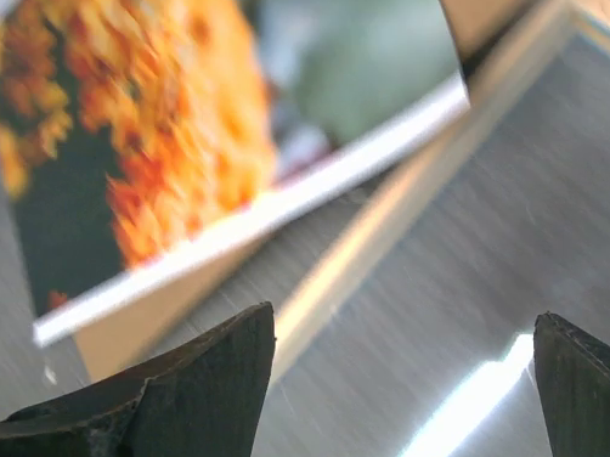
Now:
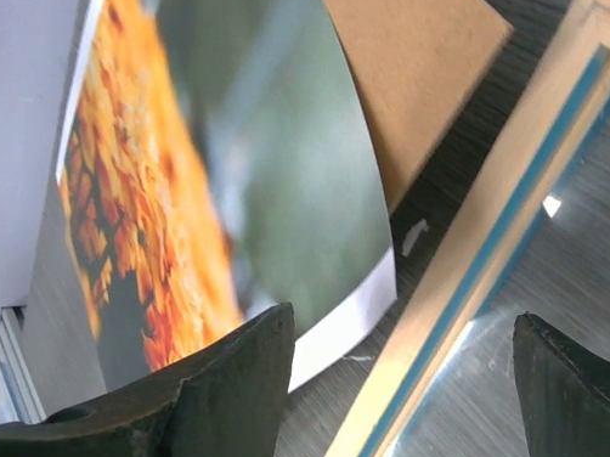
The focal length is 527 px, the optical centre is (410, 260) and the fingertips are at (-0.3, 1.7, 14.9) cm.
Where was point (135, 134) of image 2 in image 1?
out of view
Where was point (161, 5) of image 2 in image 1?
out of view
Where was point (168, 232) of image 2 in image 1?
[183, 85]
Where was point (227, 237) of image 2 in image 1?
[272, 86]
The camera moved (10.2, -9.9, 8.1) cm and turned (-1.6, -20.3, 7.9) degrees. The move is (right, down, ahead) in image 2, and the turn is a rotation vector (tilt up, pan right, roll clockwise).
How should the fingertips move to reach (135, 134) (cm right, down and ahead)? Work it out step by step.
In image 1: out of view, so can't triangulate
Depth by eye ≈ 32.2 cm
Right of the camera = (x - centre x) * depth / focal length = (135 - 410) * 32.2 / 527 = -16.8 cm
Down from the camera = (y - centre y) * depth / focal length = (134 - 260) * 32.2 / 527 = -7.7 cm
Offset = (right, down, depth) - fingertips = (-16.8, -7.7, 32.2) - (-0.3, 1.7, 14.9) = (-16.5, -9.4, 17.3) cm
Would the fingertips close on that exact spot? no
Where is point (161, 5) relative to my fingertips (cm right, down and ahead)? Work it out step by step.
In image 1: out of view, so can't triangulate
Depth by eye ≈ 27.2 cm
Right of the camera ≈ -13.0 cm
Down from the camera ≈ -13.3 cm
Offset = (right, down, depth) - fingertips = (-13.0, -13.3, 27.2) - (-0.3, 1.7, 14.9) = (-12.7, -15.0, 12.3) cm
Would the fingertips close on that exact spot? no
